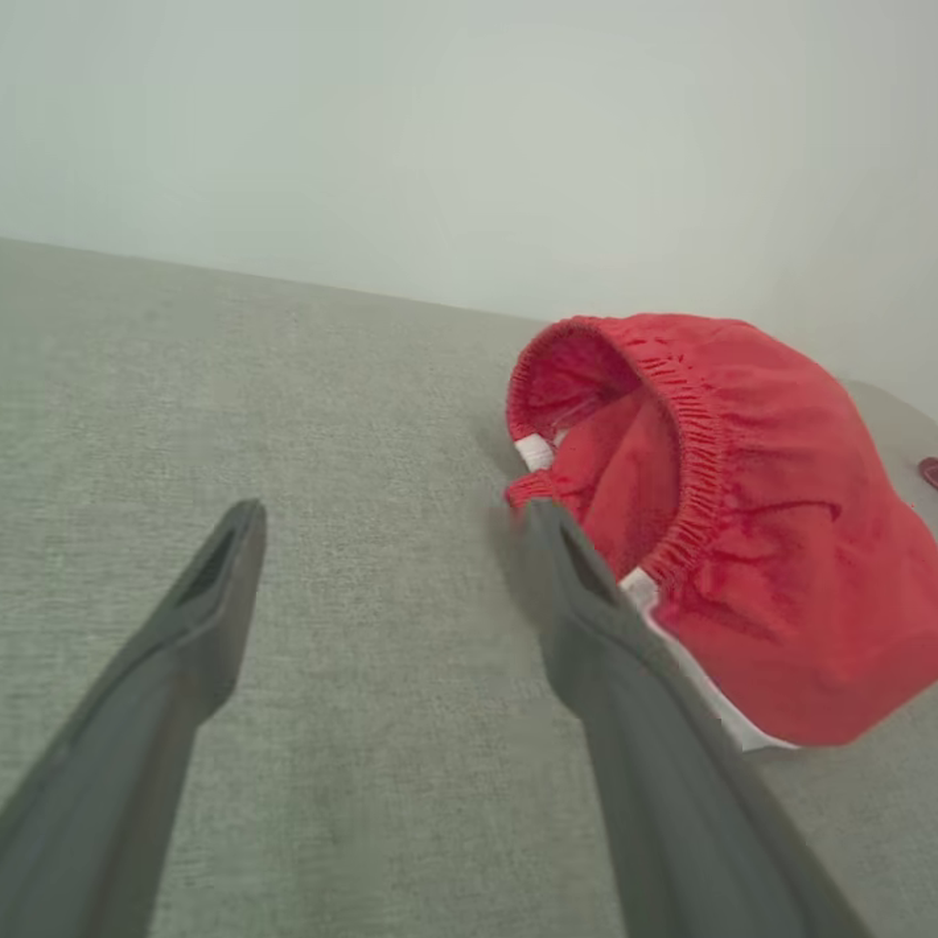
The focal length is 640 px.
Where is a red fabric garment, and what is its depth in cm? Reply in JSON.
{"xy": [691, 437], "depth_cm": 20.7}
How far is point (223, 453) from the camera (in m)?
0.243
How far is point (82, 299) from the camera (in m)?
0.310
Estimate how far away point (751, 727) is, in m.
0.196
